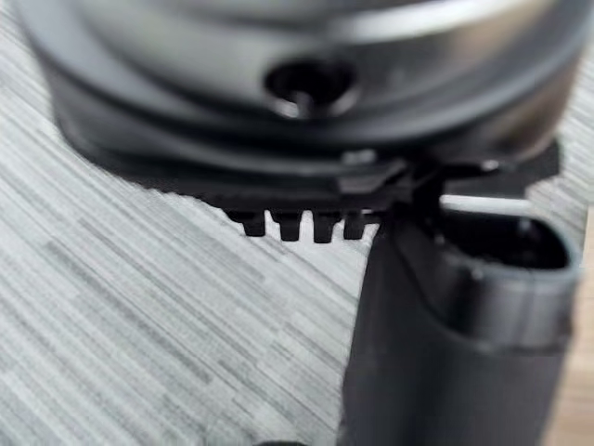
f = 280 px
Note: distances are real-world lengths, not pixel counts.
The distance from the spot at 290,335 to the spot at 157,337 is 24.4 cm.
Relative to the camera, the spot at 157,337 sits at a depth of 50.4 cm.
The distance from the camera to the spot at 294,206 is 6.1 cm.
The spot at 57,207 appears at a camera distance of 55.5 cm.
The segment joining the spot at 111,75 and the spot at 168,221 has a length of 60.7 cm.
